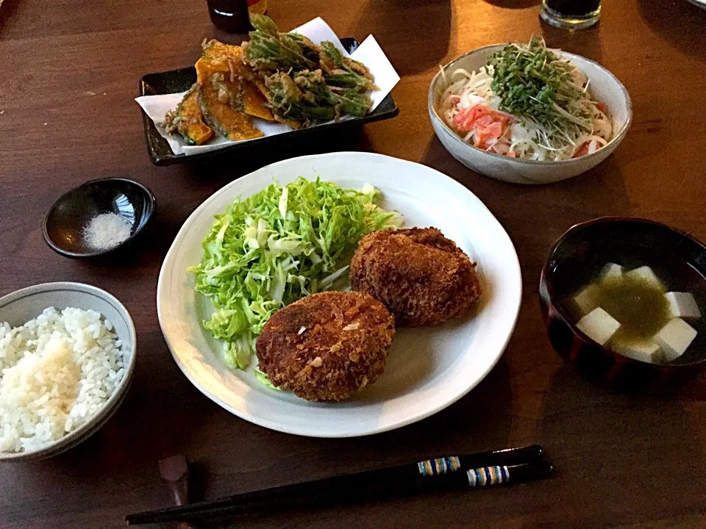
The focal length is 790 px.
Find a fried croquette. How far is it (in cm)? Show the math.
Position in the image: (326, 344)
Endpoints: (260, 362), (394, 325)
Size in the image = √((394 − 260)² + (362 − 325)²) = 139 px
Actual size ≈ 9.1 cm
Depth = focal length × actual size ÷ size in the image = 790 × 9.1 ÷ 139 = 51.7 cm
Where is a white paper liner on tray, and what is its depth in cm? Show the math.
Position in the image: (274, 128)
Endpoints: (157, 130), (387, 57)
Size in the image = √((387 − 157)² + (130 − 57)²) = 241 px
Actual size ≈ 21.5 cm
Depth = focal length × actual size ÷ size in the image = 790 × 21.5 ÷ 241 = 70.5 cm
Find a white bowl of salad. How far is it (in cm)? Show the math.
Position in the image: (528, 112)
Endpoints: (428, 103), (631, 120)
Size in the image = √((631 − 428)² + (120 − 103)²) = 204 px
Actual size ≈ 16.6 cm
Depth = focal length × actual size ÷ size in the image = 790 × 16.6 ÷ 204 = 64.3 cm
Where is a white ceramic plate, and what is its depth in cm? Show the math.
Position in the image: (409, 355)
Endpoints: (165, 337), (518, 278)
Size in the image = √((518 − 165)² + (337 − 278)²) = 358 px
Actual size ≈ 24.9 cm
Depth = focal length × actual size ÷ size in the image = 790 × 24.9 ÷ 358 = 54.9 cm
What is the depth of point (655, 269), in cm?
51.7
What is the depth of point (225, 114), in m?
0.68
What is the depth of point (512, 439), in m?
0.51
